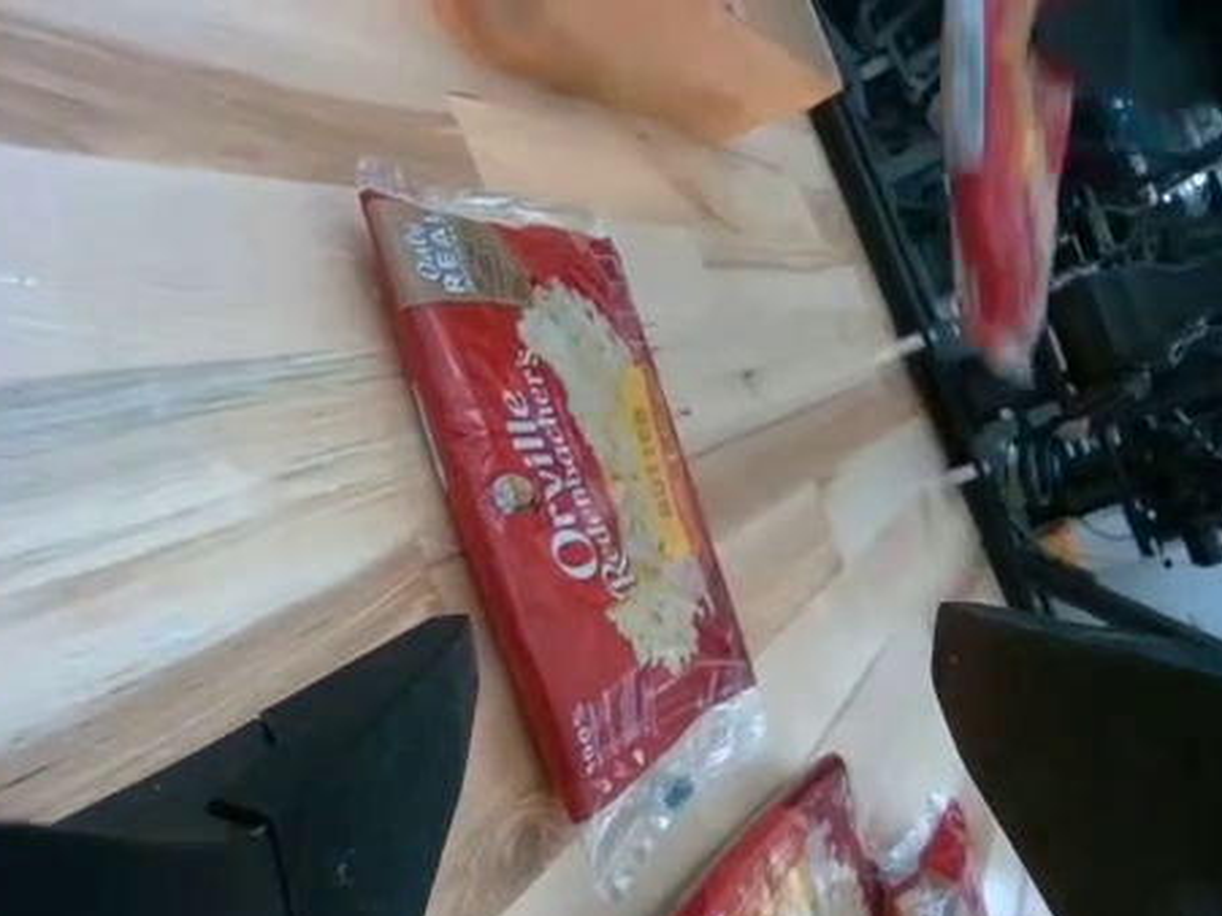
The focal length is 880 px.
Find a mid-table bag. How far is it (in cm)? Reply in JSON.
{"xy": [559, 516], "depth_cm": 24.2}
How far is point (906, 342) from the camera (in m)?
0.686
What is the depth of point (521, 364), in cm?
24.1
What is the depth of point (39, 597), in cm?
14.1
